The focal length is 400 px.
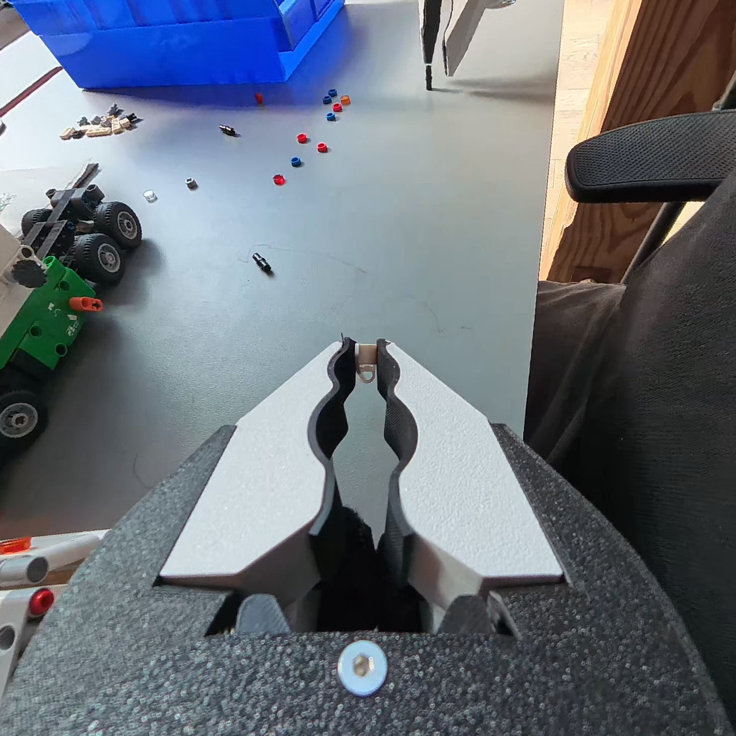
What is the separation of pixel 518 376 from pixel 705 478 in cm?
8.4

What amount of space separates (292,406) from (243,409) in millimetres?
109

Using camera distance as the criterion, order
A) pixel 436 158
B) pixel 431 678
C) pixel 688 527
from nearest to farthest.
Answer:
pixel 431 678
pixel 688 527
pixel 436 158

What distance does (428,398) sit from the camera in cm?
10.5

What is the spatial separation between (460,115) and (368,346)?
0.882ft

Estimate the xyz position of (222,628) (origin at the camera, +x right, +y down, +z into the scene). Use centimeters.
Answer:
(-2.1, 3.8, 5.6)

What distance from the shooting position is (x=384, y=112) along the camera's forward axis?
0.342m

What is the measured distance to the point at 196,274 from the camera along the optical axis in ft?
0.870

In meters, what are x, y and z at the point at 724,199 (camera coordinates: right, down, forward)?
(0.172, -0.081, 0.198)

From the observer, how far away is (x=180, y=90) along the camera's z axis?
431 mm

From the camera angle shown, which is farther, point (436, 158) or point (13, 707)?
point (436, 158)

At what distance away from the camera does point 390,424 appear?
0.111 m

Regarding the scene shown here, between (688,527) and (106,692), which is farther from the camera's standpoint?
(688,527)

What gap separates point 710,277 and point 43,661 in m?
0.257

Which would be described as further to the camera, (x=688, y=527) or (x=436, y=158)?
(x=436, y=158)

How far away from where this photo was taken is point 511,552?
6.6 centimetres

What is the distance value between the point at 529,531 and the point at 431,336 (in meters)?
0.146

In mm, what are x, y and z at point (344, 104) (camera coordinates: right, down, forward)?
(-20, -227, 360)

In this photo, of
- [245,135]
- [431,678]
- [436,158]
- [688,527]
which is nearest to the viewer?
[431,678]

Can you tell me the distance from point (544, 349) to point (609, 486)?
0.539ft

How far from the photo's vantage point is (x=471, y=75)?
35.4cm

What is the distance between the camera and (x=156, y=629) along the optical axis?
2.17 inches

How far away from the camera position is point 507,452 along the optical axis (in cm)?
8.7
